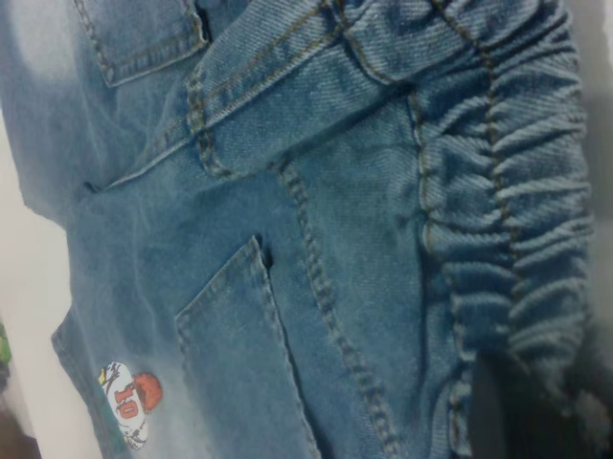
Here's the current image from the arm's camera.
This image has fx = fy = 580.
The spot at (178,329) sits 0.31 m from the camera.
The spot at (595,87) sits 0.12 m from the camera.
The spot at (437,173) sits 0.15 m from the camera.
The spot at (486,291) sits 0.15 m from the camera.
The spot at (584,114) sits 0.13 m from the camera.
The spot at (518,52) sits 0.13 m from the camera.
